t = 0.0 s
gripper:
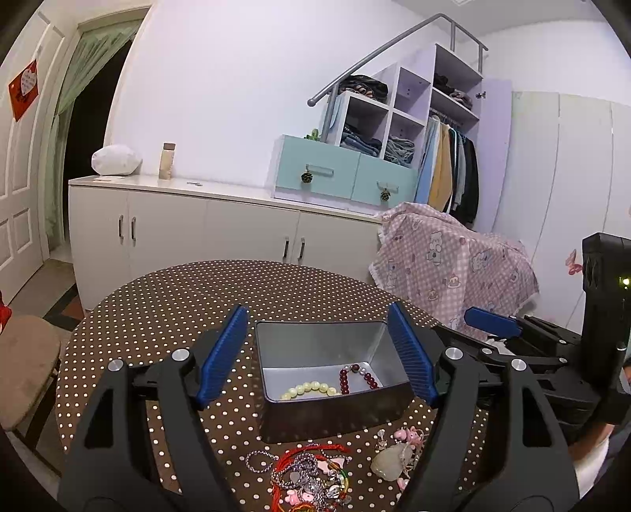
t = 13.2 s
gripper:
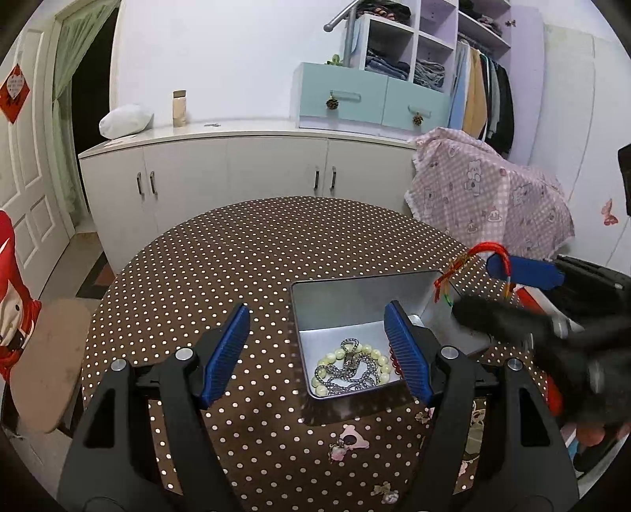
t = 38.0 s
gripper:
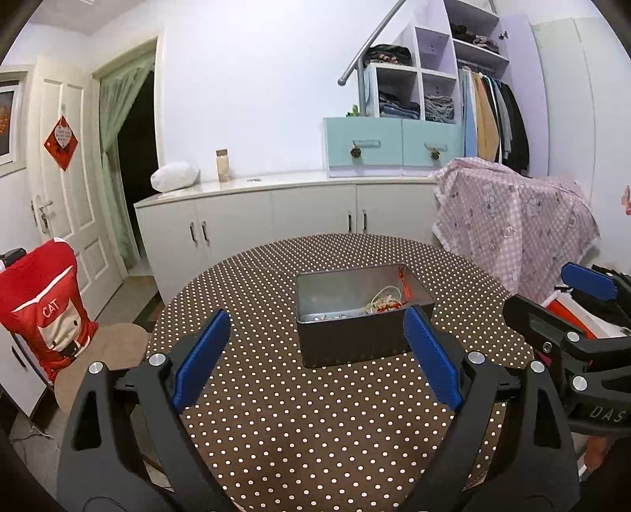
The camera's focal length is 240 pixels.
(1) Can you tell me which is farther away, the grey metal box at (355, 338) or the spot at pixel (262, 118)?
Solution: The spot at pixel (262, 118)
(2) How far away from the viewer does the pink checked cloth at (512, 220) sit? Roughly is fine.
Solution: 25 inches
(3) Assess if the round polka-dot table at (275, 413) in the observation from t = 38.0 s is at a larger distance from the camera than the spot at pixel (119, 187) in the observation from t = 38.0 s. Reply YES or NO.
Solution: NO
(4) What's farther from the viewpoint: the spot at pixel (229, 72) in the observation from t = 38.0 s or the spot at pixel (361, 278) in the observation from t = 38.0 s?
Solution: The spot at pixel (229, 72) in the observation from t = 38.0 s
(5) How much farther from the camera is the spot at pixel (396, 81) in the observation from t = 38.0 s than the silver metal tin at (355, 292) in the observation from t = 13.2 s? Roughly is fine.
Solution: 36 inches
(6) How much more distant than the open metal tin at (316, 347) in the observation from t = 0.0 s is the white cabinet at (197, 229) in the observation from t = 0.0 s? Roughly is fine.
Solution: 26 inches
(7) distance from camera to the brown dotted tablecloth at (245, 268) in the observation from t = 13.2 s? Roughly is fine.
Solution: 11 inches
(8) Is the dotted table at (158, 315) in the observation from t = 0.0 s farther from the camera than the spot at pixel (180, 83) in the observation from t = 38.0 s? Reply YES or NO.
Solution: NO
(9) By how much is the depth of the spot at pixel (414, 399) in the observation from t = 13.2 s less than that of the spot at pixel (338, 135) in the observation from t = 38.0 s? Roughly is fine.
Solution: 34 inches
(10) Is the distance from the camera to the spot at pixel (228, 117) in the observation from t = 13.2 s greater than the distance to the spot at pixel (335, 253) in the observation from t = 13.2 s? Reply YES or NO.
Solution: YES
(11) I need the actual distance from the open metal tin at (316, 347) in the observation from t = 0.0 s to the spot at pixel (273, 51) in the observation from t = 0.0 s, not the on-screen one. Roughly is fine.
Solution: 61 inches
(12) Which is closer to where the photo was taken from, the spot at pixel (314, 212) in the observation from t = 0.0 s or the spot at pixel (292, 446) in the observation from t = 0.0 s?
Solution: The spot at pixel (292, 446) in the observation from t = 0.0 s
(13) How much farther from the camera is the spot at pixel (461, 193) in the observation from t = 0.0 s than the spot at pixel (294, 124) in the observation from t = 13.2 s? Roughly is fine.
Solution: 9 inches
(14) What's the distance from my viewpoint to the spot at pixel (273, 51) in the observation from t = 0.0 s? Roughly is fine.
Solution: 43 inches
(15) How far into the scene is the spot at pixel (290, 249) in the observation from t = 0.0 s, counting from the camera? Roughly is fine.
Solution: 41 inches
